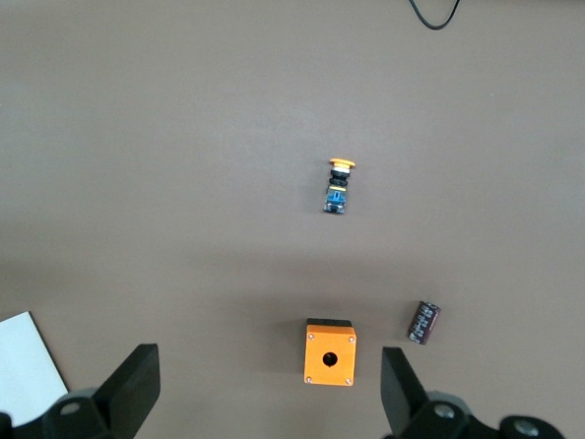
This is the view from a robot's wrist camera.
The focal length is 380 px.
Question: Tell me the distance from the viewpoint to the surface at x=419, y=302. I need it in millimetres. Format: JSON
Answer: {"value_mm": 606}

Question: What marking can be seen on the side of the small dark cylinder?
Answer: It has pale printed lettering on its side.

Question: The surface at x=569, y=117 — depth? I need it in millimetres. Format: JSON
Answer: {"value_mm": 572}

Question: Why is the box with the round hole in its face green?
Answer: It's orange, not green.

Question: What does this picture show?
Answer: A robot gripper is over a plain grey surface holding an orange box with a hole, a yellow-topped push-button part, a small dark cylinder, part of a white flat object and a bit of black cable.

Question: Depth reading at the cube located at x=331, y=352? I need it in millimetres. Format: JSON
Answer: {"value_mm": 560}

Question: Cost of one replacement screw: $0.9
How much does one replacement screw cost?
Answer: One replacement screw costs $0.9.

Question: The button located at x=339, y=186 closer than 1000mm to the lens? Format: JSON
Answer: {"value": true}

